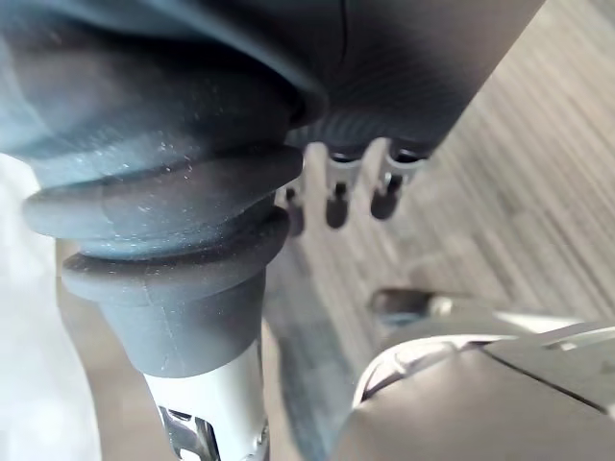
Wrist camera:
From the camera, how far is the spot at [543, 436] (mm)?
113 mm

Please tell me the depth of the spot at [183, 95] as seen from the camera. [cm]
4.8 cm

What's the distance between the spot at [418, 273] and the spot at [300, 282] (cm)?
23.0 cm

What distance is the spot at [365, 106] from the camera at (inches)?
3.0 in

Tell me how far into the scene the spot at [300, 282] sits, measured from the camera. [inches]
23.8 in

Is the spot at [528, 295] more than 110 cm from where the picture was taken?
no

